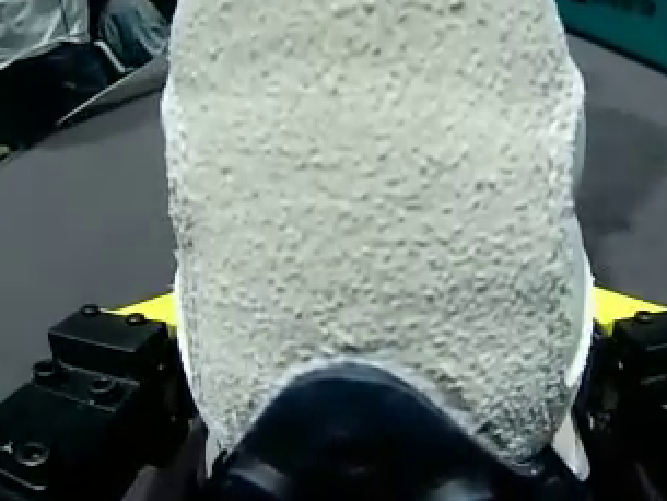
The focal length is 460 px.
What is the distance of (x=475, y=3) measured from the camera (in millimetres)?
53

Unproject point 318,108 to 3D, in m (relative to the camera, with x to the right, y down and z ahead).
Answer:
(-0.002, -0.018, 0.058)

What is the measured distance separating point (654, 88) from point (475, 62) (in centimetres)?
35.2

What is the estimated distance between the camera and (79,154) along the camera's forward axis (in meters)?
0.342

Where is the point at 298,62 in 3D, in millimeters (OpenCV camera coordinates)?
(-5, -24, 57)

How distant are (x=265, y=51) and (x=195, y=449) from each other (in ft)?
0.252

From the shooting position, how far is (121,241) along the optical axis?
221 millimetres

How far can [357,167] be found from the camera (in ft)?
0.192

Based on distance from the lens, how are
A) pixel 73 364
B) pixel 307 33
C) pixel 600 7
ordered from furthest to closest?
pixel 600 7, pixel 73 364, pixel 307 33

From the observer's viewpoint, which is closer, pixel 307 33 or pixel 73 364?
pixel 307 33

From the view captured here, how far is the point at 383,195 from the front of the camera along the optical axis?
0.058 m

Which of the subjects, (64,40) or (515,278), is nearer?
(515,278)

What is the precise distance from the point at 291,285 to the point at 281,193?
0.012m

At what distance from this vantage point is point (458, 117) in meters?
0.057

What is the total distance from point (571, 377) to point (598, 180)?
0.176 meters

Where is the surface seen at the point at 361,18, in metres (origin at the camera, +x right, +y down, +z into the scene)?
(0.003, -0.030, 0.055)

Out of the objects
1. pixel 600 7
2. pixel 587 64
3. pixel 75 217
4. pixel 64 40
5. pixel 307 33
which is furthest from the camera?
pixel 64 40

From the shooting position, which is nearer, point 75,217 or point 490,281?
point 490,281

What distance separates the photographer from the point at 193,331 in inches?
2.79

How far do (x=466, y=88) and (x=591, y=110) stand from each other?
282mm

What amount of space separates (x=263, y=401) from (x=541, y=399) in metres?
0.040

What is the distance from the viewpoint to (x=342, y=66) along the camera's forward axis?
5.7cm

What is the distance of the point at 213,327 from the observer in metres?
0.067
